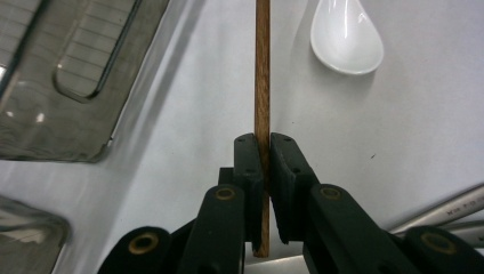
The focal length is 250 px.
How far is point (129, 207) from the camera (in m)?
0.149
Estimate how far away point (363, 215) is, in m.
0.060
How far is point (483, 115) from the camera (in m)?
0.155
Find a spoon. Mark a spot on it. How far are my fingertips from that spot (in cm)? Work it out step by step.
Where the fingertips would meet: pixel (264, 151), depth ≈ 11.2 cm
Spoon: pixel (347, 43), depth ≈ 15.3 cm
Ahead = object depth − fingertip depth = 15.3 − 11.2 = 4.1 cm
Right of the fingertips ≈ 5.6 cm
Down from the fingertips ≈ -6.5 cm
Distance = √(ahead² + right² + down²) = √(4.1² + 5.6² + (-6.5)²) = 9.5 cm
